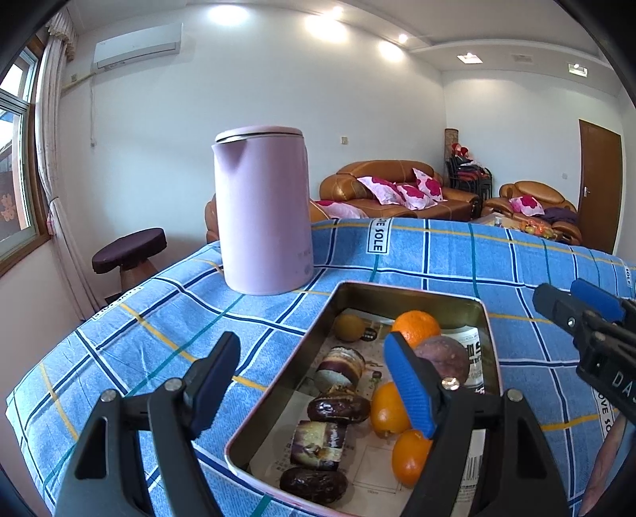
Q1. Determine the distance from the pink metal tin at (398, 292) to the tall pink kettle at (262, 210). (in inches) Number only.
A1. 6.9

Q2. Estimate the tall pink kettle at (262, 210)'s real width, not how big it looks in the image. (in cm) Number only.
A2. 12.4

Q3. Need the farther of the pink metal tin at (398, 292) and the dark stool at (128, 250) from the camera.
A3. dark stool

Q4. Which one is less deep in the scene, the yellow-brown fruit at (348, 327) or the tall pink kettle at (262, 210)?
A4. yellow-brown fruit

